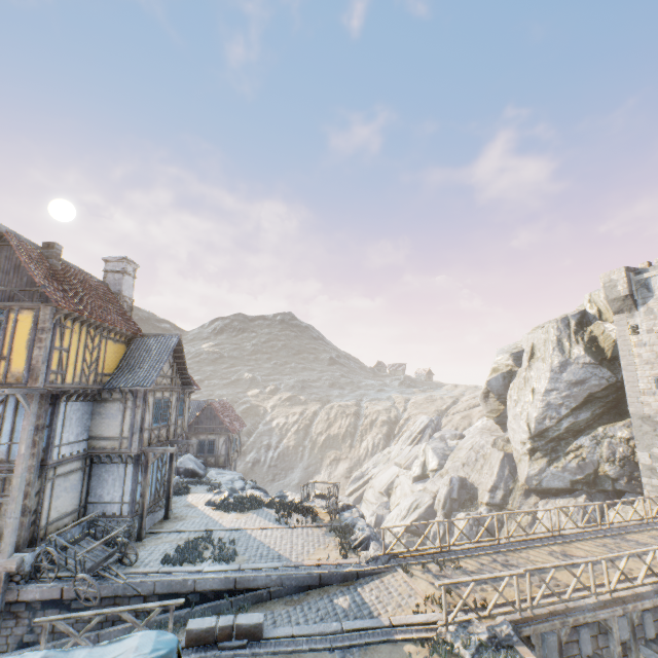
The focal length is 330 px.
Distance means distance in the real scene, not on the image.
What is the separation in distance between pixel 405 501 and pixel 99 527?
98.9 feet

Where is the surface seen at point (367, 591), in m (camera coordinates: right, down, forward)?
(1.38, 9.37, 11.73)

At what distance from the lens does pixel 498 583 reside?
38.2ft

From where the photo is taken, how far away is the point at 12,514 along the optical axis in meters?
11.8

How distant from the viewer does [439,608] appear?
1031 centimetres

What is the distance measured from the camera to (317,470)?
53.6 m

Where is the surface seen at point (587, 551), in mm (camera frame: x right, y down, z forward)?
(10985, 9456, 13977)

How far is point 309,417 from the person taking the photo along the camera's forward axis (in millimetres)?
69438

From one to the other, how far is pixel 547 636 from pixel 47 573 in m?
16.7

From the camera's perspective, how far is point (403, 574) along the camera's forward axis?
40.3ft

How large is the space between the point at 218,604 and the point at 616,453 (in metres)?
26.4

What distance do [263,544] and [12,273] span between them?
49.7ft

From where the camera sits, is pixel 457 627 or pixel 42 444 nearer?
pixel 457 627

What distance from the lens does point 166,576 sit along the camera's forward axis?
12266 mm

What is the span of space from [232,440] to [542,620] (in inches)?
1076

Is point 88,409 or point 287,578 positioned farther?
point 88,409

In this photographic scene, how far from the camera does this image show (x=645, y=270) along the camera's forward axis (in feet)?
68.0

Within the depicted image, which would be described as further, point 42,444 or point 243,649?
point 42,444

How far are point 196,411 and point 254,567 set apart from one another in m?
22.8

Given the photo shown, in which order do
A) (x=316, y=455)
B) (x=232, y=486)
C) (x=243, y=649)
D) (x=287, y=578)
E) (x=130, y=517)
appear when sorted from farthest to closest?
1. (x=316, y=455)
2. (x=232, y=486)
3. (x=130, y=517)
4. (x=287, y=578)
5. (x=243, y=649)

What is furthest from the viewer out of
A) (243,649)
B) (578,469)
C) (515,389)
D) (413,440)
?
(413,440)

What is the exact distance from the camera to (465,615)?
9.58 meters

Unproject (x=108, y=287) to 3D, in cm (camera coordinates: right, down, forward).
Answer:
(-1298, -245, 1936)
